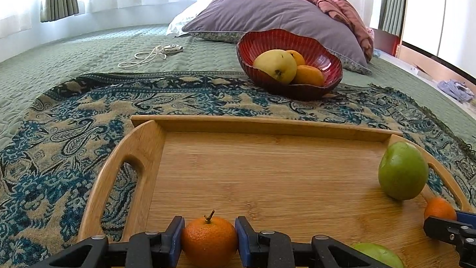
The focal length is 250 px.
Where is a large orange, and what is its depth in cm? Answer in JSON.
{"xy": [210, 242], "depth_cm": 12.2}
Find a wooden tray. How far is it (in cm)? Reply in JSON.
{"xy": [303, 179], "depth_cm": 22.0}
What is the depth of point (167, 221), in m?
0.177
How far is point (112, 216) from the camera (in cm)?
17.7
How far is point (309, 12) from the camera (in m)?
0.706
